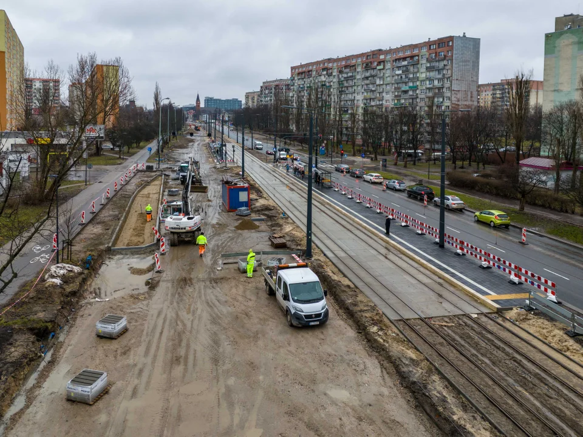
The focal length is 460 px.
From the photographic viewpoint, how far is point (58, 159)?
36969 mm

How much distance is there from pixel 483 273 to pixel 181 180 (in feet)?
115

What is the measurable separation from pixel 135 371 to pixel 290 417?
4511mm

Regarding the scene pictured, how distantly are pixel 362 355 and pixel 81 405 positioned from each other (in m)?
7.23

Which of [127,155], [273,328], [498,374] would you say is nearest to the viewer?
[498,374]

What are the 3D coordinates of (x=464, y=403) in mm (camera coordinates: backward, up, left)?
(-10547, -4231, -3941)

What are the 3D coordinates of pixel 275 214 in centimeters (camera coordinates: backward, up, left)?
(-3391, 29, 118)

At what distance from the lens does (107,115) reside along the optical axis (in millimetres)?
47406

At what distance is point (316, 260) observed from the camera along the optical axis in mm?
22250

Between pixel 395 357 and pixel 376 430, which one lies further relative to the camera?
pixel 395 357

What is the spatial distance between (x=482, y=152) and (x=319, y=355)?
5895 centimetres

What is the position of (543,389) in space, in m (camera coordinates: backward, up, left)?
(-11.15, -4.14, -6.08)

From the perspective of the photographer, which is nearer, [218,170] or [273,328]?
[273,328]

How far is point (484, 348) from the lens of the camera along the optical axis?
522 inches

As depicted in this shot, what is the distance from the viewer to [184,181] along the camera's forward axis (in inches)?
1881

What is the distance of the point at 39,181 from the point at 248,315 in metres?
27.8

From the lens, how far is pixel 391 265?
21516 mm

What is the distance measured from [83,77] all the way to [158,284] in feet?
107

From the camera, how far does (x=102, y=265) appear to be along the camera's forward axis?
21688 millimetres

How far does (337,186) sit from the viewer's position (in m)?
47.8

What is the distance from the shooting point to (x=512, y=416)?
10.0 metres

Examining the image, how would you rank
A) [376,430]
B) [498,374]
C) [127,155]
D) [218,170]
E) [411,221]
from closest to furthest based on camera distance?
[376,430], [498,374], [411,221], [218,170], [127,155]
